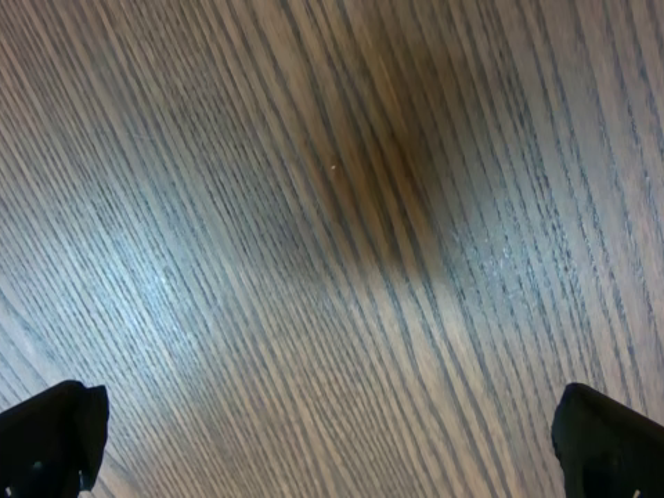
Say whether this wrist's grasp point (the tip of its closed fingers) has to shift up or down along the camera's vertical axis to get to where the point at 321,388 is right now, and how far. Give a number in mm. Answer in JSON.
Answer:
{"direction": "down", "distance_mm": 22}

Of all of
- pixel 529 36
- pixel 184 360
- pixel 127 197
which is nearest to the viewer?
pixel 529 36

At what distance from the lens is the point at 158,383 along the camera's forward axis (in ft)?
0.606

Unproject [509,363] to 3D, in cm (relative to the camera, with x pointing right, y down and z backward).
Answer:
(6.7, 4.3, -17.1)

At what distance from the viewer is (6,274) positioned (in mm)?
174

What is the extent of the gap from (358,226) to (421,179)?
26 millimetres

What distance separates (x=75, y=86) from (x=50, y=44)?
0.015 metres

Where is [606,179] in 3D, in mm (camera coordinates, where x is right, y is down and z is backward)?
(89, -23, -148)

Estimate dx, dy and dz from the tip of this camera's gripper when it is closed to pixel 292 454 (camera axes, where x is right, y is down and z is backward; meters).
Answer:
(-0.012, 0.054, -0.097)

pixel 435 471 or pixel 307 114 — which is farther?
pixel 435 471

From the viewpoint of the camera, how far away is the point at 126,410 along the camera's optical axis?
191 millimetres

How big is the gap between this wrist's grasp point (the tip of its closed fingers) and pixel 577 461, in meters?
0.053

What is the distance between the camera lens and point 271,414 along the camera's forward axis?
0.186 meters

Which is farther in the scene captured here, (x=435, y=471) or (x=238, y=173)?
(x=435, y=471)

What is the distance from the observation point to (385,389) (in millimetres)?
178

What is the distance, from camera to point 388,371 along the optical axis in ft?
0.576

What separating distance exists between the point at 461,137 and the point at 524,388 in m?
0.099

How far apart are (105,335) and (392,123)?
139 mm

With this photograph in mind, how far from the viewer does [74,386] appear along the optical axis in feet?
0.277

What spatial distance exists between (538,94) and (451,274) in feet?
0.211

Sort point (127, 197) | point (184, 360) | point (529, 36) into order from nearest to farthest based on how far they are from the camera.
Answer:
point (529, 36) → point (127, 197) → point (184, 360)

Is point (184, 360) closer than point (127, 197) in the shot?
No

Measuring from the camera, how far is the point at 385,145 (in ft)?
0.489

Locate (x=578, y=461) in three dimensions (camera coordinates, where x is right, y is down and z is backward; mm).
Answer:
(47, 41, -87)

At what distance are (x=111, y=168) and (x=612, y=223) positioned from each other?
17.4cm

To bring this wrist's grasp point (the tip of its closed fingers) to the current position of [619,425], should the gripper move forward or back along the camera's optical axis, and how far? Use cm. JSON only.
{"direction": "back", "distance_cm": 1.9}

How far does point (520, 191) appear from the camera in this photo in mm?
151
